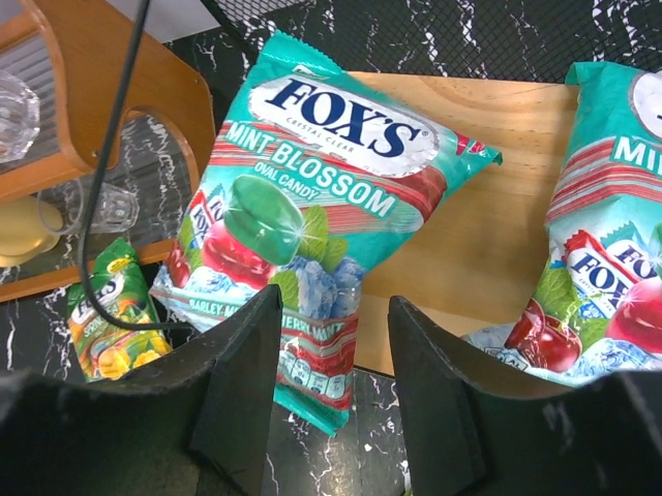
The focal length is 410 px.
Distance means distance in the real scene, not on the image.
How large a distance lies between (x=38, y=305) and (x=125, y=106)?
32.1cm

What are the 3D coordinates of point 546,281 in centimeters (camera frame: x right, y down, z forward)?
(7.3, 1.0, 13.9)

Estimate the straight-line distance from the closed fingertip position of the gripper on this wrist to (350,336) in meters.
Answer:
0.024

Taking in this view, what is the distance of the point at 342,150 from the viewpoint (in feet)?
0.556

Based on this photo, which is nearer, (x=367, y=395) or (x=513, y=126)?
(x=513, y=126)

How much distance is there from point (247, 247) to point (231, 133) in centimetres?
6.0

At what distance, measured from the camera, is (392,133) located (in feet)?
0.551

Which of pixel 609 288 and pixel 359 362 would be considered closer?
pixel 609 288

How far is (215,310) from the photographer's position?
0.632ft

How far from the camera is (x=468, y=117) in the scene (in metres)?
0.194

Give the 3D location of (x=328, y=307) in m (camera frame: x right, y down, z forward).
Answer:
(-0.003, 0.021, 0.158)

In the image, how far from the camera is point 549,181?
0.181 m

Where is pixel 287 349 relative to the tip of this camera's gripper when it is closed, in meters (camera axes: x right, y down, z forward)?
(-0.019, 0.022, 0.023)

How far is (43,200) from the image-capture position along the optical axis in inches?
18.12

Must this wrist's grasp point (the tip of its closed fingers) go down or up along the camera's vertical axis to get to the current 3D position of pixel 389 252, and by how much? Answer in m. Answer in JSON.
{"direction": "up", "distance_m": 0.019}

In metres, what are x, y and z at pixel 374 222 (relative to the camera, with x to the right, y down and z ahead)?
(0.015, -0.011, 0.152)

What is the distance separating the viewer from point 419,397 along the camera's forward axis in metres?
0.094

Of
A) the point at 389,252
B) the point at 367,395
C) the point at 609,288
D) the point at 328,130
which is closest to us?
the point at 609,288

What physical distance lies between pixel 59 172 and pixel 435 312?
10.83 inches

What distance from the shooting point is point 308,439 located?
37.6cm

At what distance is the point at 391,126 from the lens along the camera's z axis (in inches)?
6.69

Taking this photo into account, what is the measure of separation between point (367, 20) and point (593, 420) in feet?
1.425

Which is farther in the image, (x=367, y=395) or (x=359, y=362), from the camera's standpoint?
(x=367, y=395)

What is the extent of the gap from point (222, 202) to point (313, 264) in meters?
0.061

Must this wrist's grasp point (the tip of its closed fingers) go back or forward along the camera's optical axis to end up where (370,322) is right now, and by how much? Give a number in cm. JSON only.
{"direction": "forward", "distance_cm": 5.0}

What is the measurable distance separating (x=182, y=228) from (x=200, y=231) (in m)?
0.020

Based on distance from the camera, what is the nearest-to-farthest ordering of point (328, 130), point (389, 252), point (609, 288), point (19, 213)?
point (609, 288) → point (389, 252) → point (328, 130) → point (19, 213)
